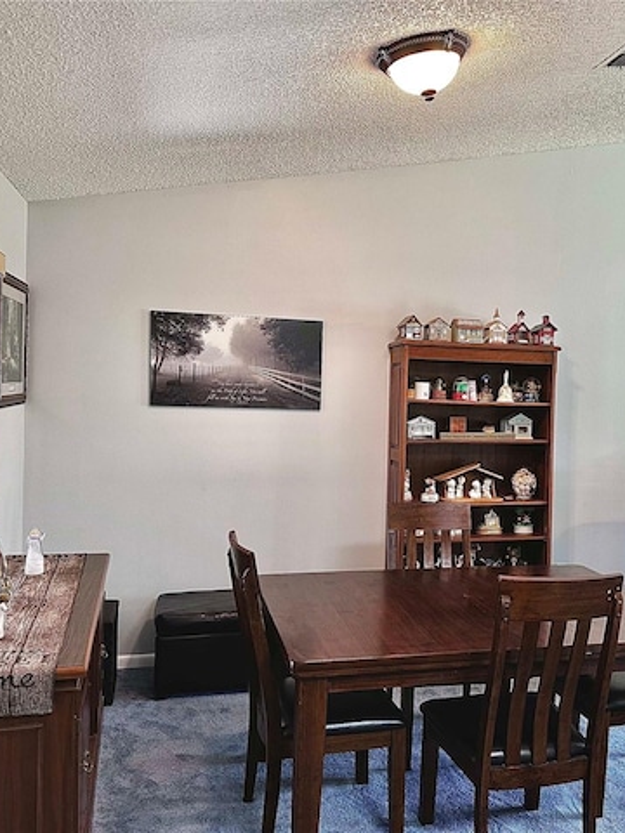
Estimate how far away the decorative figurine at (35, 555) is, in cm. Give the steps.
Opposite edges: (34, 528), (34, 576)
True span ≈ 17.2 cm
Apparent span = 576 - 528 = 48 px
Focal length ≈ 810 px
Distance from the camera = focal length × true span / apparent span = 810 × 17.2 / 48 = 290.2 cm
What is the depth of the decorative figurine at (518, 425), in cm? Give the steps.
Opposite edges: (499, 425), (533, 425)
True span ≈ 19.4 cm
Apparent span = 533 - 499 = 34 px
Distance from the camera = focal length × true span / apparent span = 810 × 19.4 / 34 = 462.2 cm
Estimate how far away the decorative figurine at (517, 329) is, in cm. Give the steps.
Opposite edges: (519, 310), (519, 343)
True span ≈ 18.7 cm
Apparent span = 343 - 310 = 33 px
Distance from the camera = focal length × true span / apparent span = 810 × 18.7 / 33 = 459.0 cm
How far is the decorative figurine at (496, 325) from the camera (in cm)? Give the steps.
Opposite edges: (496, 307), (496, 343)
True span ≈ 20.0 cm
Apparent span = 343 - 307 = 36 px
Distance from the camera = focal length × true span / apparent span = 810 × 20.0 / 36 = 450.0 cm
